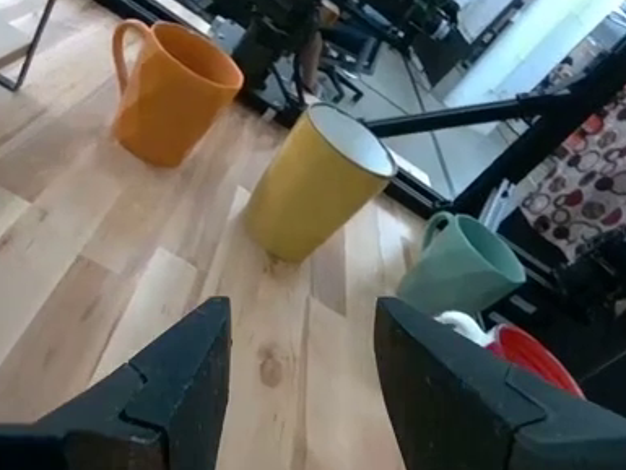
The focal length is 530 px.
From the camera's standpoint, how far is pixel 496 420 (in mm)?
65

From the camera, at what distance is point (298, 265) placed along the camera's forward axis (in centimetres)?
49.0

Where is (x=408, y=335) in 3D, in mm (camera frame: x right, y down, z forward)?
(15, 17, 88)

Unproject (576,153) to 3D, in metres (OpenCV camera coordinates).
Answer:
(1.518, -0.473, 3.203)

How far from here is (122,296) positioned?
0.33 m

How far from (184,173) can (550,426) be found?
1.480 ft

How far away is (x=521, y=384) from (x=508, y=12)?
5032mm

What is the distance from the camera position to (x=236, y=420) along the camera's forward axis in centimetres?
32.3

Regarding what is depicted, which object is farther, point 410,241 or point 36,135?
point 410,241

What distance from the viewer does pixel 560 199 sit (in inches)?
124.76

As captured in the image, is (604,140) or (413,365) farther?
(604,140)

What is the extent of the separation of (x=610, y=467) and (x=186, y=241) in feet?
1.27

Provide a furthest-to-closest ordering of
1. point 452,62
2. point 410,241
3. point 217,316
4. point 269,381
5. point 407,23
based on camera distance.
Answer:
point 452,62 > point 407,23 > point 410,241 > point 269,381 > point 217,316

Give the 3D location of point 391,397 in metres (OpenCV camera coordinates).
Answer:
(0.014, 0.030, 0.098)

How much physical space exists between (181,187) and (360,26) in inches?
74.16

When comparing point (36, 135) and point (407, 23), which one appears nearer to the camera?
point (36, 135)

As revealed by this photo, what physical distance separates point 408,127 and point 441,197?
0.450 ft

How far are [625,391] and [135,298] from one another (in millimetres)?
2693

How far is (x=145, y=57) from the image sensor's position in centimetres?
40.9

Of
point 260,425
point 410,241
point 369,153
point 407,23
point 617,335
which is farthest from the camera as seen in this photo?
point 617,335

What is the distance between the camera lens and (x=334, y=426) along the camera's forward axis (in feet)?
1.23

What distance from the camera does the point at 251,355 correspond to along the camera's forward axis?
371 mm

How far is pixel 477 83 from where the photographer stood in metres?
4.62
